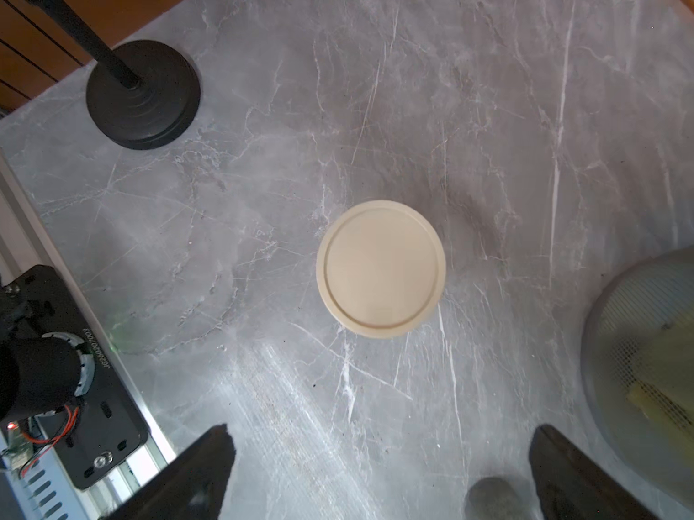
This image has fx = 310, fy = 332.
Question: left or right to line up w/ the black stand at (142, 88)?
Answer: Left.

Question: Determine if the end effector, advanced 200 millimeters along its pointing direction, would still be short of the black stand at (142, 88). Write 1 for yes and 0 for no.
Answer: 1

